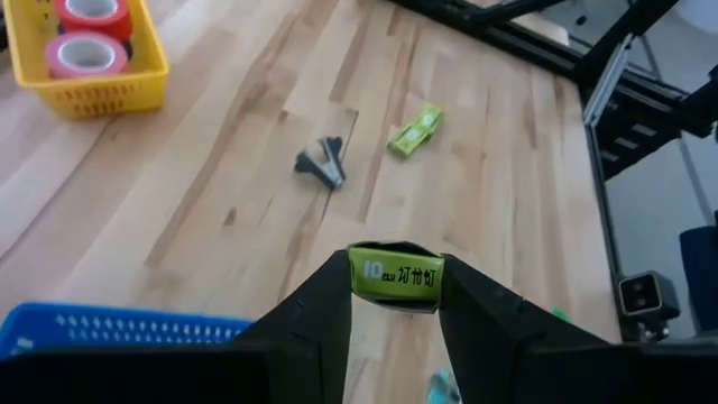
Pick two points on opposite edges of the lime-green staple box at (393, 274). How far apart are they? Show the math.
Physical size ≈ 1.5 cm
Opposite edges: (390, 306), (397, 251)
Apparent size = √((397 - 390)² + (306 - 251)²) = 55 px
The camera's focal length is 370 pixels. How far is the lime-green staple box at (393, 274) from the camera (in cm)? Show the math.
Distance = focal length × physical size / apparent size = 370 × 1.5 / 55 = 10.1 cm
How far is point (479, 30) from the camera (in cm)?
63.7
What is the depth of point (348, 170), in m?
0.414
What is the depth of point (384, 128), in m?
0.466
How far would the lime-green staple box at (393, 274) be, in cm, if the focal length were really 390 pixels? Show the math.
Distance = focal length × physical size / apparent size = 390 × 1.5 / 55 = 10.6 cm
